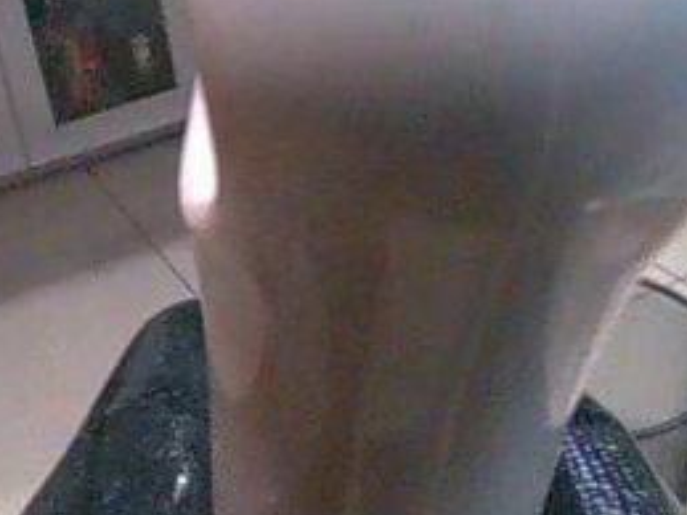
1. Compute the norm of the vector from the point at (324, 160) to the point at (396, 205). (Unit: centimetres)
Just about 0.4 cm.
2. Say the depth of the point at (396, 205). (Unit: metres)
0.049 m from the camera.
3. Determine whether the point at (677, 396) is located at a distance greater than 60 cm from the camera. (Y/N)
Y.
